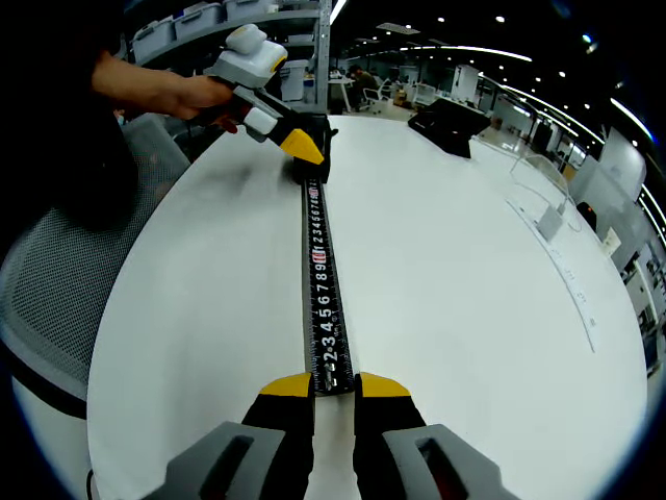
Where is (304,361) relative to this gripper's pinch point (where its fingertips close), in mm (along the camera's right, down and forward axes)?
(-24, 1, 7)

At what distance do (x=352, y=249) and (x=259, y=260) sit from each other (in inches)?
3.26

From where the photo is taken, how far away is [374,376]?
9.6 centimetres

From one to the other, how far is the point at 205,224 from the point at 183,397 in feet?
0.59

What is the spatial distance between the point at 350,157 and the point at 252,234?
22.0 centimetres

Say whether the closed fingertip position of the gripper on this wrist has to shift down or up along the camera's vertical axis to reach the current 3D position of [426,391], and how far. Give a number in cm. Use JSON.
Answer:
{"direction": "down", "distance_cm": 2.3}

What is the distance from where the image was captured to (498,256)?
0.21 m

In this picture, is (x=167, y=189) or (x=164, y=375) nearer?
(x=164, y=375)

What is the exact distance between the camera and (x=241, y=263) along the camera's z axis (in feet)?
0.59

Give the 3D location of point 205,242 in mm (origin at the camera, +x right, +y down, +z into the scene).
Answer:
(-132, -23, 196)

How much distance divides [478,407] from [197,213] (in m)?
0.34

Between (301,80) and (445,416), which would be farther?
(301,80)

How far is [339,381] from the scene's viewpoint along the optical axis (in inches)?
4.24

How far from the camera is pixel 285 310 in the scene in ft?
0.51

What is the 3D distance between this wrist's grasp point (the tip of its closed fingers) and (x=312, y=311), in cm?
3.9

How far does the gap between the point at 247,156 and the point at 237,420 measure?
1.257 ft

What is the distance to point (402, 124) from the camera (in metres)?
0.54

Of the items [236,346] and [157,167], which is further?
[157,167]

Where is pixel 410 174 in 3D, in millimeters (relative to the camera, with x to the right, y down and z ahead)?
(115, -139, 306)

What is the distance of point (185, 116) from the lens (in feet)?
0.57

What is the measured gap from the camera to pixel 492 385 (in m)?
0.12

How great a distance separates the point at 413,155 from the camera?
1.191 ft

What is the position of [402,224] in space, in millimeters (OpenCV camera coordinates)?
(71, -43, 225)

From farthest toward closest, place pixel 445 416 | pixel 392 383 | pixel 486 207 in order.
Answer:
pixel 486 207, pixel 445 416, pixel 392 383

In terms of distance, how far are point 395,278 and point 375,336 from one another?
0.06 meters

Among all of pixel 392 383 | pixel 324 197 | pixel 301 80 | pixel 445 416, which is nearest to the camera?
pixel 392 383

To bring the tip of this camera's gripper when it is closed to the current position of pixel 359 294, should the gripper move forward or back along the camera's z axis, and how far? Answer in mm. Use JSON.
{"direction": "forward", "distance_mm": 43}
